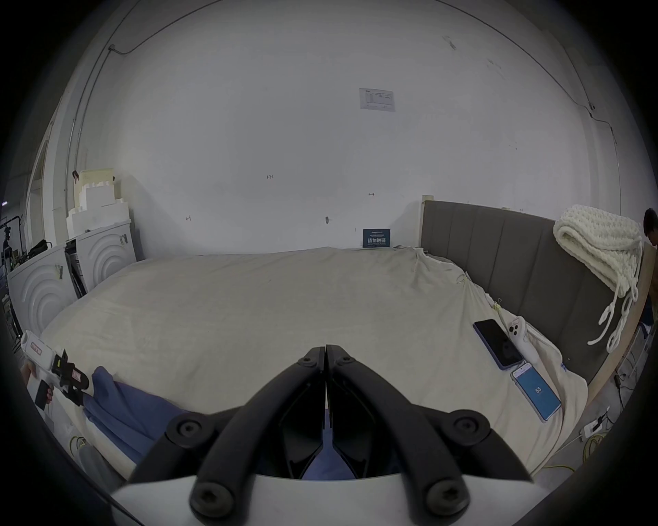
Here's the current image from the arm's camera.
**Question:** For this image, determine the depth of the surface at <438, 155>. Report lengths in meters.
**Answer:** 1.022 m.

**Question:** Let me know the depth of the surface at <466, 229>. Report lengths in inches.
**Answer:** 25.5 in.

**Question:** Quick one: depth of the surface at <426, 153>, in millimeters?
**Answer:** 1022 mm.

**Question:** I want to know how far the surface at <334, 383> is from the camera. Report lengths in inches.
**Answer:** 3.1 in.

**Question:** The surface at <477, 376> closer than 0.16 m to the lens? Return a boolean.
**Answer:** False

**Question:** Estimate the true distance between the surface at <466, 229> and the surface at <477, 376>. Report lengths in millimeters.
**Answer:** 578 mm.

